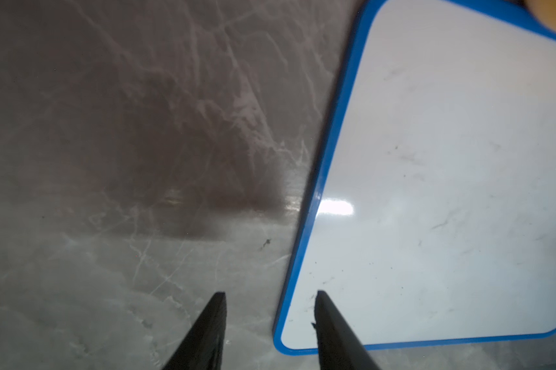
teleop check: sideways distance from claw to the whiteboard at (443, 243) in m?
right by 0.115

What's the depth of the whiteboard in this frame in m?
0.146

